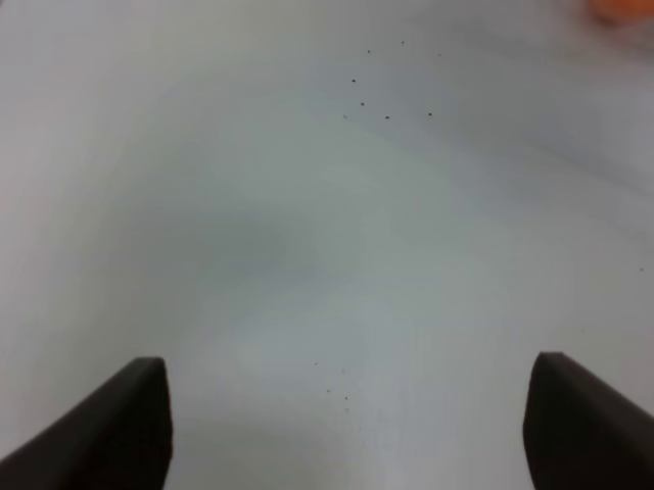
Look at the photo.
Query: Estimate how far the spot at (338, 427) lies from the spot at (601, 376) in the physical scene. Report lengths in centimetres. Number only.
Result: 16.8
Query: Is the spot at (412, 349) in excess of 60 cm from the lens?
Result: No
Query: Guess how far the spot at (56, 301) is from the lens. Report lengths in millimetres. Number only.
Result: 392
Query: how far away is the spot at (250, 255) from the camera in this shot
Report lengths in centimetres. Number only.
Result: 41.3
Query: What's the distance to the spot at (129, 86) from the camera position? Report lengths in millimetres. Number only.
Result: 471
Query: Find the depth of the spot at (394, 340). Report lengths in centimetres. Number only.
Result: 39.3
